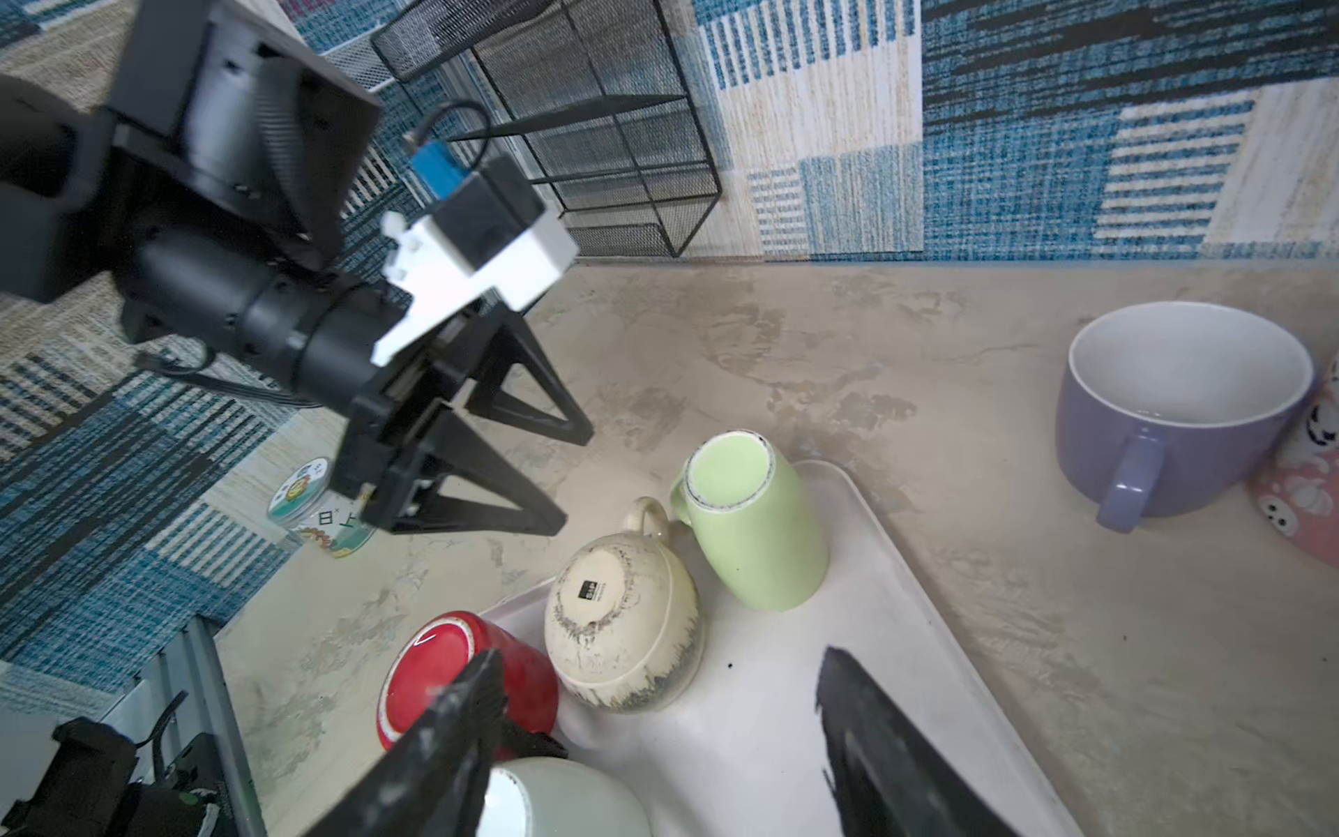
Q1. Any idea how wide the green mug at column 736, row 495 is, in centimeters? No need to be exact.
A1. 7

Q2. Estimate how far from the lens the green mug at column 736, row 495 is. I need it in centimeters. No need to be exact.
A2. 27

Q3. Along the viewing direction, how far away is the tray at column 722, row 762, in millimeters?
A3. 281

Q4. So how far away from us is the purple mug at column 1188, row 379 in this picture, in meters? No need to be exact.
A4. 0.29

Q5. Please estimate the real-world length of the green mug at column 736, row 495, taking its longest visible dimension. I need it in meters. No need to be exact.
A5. 0.12

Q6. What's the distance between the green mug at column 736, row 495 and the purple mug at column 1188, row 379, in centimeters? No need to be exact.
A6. 29

